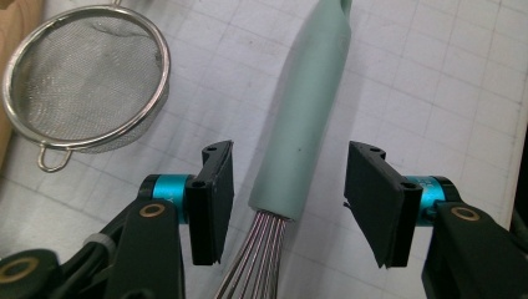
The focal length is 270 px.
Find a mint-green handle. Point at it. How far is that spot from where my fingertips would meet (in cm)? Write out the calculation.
Where the fingertips would meet: pixel (287, 166), depth ≈ 11.4 cm
Mint-green handle: pixel (279, 192), depth ≈ 11.0 cm
Forward = object depth − fingertip depth = 11.0 − 11.4 = -0.4 cm
Right of the fingertips ≈ -0.3 cm
Down from the fingertips ≈ 1.0 cm
Total distance = √(forward² + right² + down²) = √((-0.4)² + (-0.3)² + 1.0²) = 1.1 cm
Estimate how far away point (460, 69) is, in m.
0.15
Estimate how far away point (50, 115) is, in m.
0.13
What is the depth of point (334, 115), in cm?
14.2
